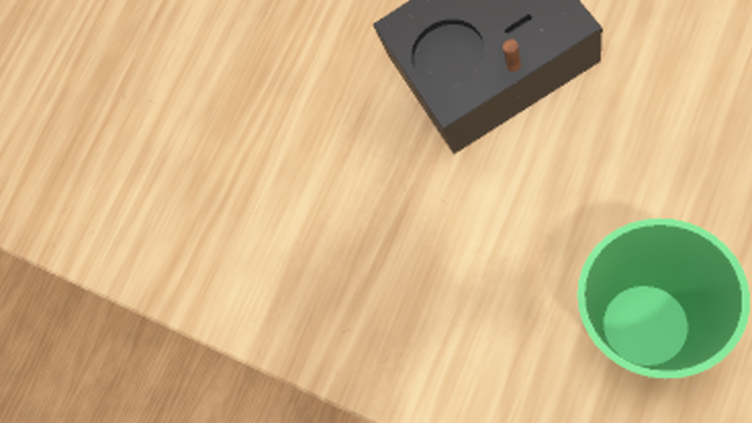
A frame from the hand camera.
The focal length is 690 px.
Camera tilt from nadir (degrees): 25
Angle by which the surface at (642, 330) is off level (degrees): 0
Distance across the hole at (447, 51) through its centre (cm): 4.1
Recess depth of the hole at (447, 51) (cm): 0.5
